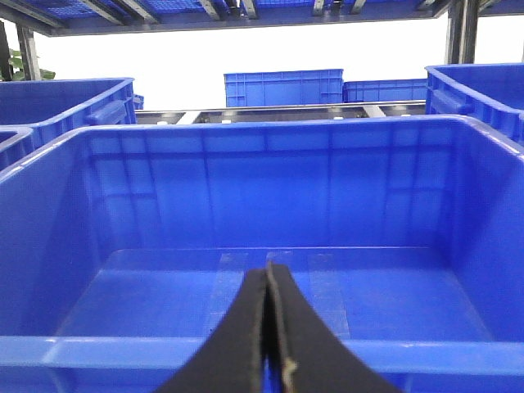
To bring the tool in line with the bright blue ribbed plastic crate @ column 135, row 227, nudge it left.
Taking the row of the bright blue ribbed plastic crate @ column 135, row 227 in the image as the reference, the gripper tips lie below it.
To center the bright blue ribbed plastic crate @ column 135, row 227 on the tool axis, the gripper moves 6.2 inches left and 5.9 inches down.
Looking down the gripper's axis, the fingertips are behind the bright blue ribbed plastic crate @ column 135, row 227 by 13.7 inches.
